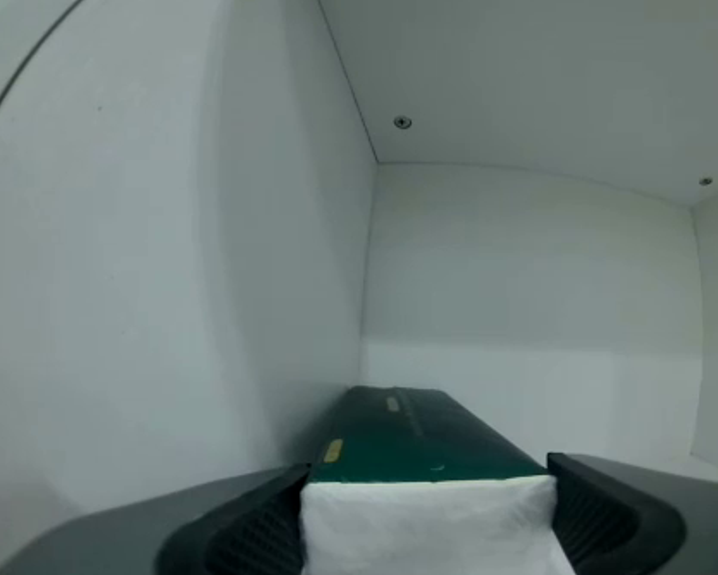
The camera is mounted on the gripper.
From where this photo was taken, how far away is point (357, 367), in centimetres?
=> I'd estimate 22.1 cm.
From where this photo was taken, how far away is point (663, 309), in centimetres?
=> I'd estimate 14.6 cm.
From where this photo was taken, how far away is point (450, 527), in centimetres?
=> I'd estimate 5.1 cm.
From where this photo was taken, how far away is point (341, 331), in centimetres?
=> I'd estimate 18.7 cm.
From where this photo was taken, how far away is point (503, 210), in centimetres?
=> I'd estimate 21.3 cm.
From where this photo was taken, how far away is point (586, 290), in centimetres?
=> I'd estimate 17.8 cm.
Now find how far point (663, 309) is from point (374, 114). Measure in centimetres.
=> Around 32.8 cm, point to point.
